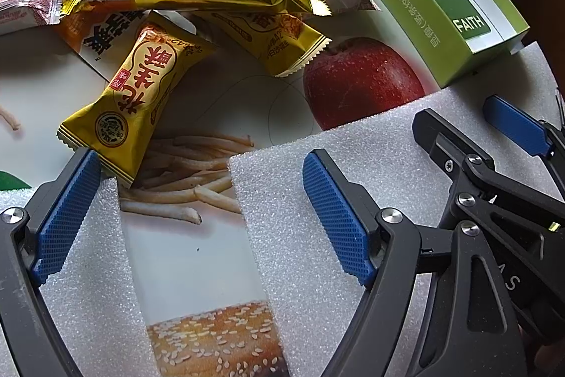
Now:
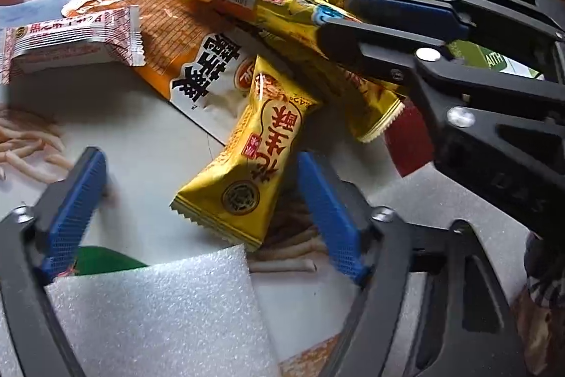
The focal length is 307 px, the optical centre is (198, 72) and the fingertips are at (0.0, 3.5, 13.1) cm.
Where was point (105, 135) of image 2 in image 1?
[25, 83]
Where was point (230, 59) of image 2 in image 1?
[134, 18]
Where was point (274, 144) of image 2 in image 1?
[143, 79]
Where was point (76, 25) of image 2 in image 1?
out of view
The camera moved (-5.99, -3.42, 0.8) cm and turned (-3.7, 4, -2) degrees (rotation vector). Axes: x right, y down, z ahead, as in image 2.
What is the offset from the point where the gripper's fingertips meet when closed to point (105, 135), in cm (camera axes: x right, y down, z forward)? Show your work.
Match in image 1: (25, 83)
Lens distortion: too large to triangulate
Depth: about 12.7 cm
Right of the camera: about -4.1 cm
Down from the camera: about 2.8 cm
From the fingertips = (right, down, depth) - fingertips = (-4.1, 2.8, 12.7) - (0.0, 3.5, 13.1) = (-4.1, -0.7, -0.4) cm
Between the fingers? maybe
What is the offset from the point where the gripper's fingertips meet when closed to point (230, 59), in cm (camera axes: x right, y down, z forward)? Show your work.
Match in image 1: (134, 18)
Lens distortion: small
Corrected for the turn = (134, 18) rotated by (3.7, -4, 2) degrees = (113, -6)
Parallax in x = 113 - 230 = -117 px
Pixels from centre = 113 - 198 = -85 px
Depth = (focal length * move right - pixels from centre * move ahead) / parallax = (307 * (-5.99) - (-85) * 0.8) / (-117) = (-1838.93 - (-68)) / (-117) = -1770.93 / (-117) = 15.1 cm
Right of the camera = (x - centre x) * depth / focal length = (230 - 198) * 15.1 / 307 = 1.6 cm
Down from the camera = (y - centre y) * depth / focal length = (59 - 72) * 15.1 / 307 = -0.6 cm
From the fingertips = (right, down, depth) - fingertips = (1.6, -0.6, 15.1) - (0.0, 3.5, 13.1) = (1.6, -4.1, 2.0) cm
Between the fingers? no
